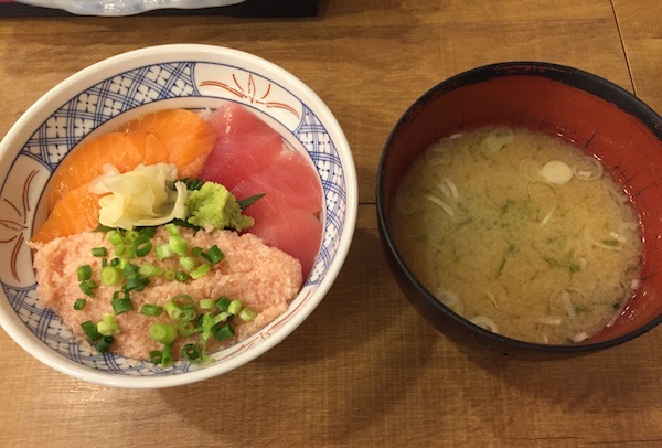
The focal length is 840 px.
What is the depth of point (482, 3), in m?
0.446
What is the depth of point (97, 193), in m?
0.357
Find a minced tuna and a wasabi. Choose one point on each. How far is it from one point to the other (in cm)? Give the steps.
Minced tuna: pixel (225, 278), depth ≈ 33.4 cm
Wasabi: pixel (215, 209), depth ≈ 34.6 cm
Difference in the image plane ≈ 2.8 cm
Depth difference = 34.6 - 33.4 = 1.2 cm
Straight-line distance = sqrt(difference in the image plane^2 + depth difference^2) = sqrt(2.8^2 + 1.2^2) = 3.0 cm
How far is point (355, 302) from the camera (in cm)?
36.9
